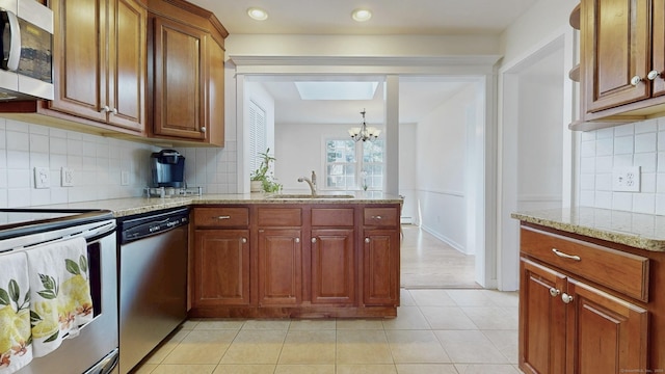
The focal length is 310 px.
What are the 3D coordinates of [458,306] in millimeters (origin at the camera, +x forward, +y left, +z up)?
(2516, -1032, -981)

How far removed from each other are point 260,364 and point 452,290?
1905mm

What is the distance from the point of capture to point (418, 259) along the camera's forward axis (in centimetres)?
406

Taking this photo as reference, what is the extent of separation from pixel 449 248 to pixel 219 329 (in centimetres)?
360

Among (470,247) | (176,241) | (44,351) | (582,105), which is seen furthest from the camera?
(470,247)

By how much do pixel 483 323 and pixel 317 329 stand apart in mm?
1207

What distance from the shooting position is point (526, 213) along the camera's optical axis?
150 cm

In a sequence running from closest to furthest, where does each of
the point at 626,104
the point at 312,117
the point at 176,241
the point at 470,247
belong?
the point at 626,104
the point at 176,241
the point at 470,247
the point at 312,117

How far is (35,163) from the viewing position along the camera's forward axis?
1.66 meters

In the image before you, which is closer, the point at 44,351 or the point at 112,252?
the point at 44,351

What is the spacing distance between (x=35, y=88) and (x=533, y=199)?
361 cm

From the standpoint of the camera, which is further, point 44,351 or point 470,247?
point 470,247

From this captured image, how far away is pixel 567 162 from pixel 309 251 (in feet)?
6.02

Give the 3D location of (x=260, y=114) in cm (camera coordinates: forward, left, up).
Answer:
(427, 100, 100)

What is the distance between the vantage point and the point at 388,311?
2311 millimetres

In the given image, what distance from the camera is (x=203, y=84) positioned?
243cm

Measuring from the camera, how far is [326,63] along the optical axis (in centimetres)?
278

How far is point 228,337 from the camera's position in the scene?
6.78 feet

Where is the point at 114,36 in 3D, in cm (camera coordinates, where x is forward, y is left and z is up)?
(184, 131, 90)

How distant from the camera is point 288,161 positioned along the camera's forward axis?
7.33 meters

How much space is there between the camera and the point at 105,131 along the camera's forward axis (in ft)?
6.47

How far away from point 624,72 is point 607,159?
2.08ft

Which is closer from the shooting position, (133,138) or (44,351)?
(44,351)
